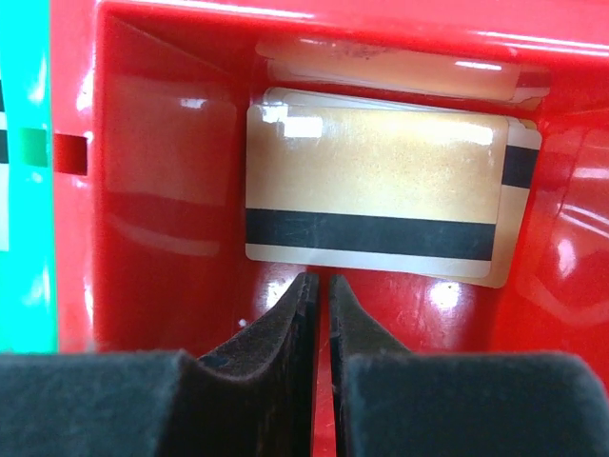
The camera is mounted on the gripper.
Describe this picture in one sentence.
A black two-fingered gripper is over a red bin holding a small stack of gold-coloured cards with dark stripes, with part of a turquoise bin visible at the left.

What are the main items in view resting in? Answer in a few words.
A glossy red plastic bin

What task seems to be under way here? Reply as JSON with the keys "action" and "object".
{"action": "pick up or place", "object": "striped card"}

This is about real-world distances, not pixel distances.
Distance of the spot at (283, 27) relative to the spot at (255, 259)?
About 3.6 in.

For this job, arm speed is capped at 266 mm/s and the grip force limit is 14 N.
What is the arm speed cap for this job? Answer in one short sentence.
The arm speed is capped at 266 mm/s.

